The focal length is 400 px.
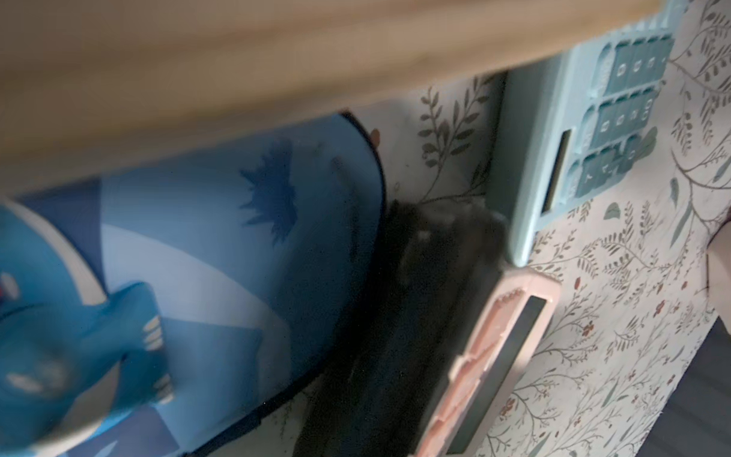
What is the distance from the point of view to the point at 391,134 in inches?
6.29

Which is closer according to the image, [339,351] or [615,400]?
[339,351]

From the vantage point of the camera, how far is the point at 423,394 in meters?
0.08

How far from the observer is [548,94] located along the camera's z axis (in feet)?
0.52

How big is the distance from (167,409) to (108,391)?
1.9cm

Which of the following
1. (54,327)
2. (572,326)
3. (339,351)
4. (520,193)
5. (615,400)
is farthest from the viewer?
(615,400)

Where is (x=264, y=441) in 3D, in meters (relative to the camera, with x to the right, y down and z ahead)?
(-0.046, 0.090, 0.172)

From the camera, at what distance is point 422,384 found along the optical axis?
0.08 meters

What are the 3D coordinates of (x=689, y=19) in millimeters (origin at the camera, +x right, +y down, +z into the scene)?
(171, -105, 264)

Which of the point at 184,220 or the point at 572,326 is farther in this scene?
the point at 572,326

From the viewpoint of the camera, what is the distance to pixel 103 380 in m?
0.08

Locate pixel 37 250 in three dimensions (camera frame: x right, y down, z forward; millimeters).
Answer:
(-58, 3, 63)

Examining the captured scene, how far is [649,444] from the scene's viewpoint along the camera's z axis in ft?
2.23

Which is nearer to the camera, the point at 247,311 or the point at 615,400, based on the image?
the point at 247,311

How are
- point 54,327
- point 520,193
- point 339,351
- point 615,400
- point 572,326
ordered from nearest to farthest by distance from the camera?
point 54,327 < point 339,351 < point 520,193 < point 572,326 < point 615,400

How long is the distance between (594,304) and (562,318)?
0.04 metres

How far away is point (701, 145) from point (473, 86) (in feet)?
0.82

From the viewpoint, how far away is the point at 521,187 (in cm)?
16.1

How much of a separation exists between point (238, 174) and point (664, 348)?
1.793 ft

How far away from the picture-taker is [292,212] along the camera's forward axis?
0.319ft

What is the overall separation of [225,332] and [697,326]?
603mm

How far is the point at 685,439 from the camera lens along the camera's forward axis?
65.5 cm
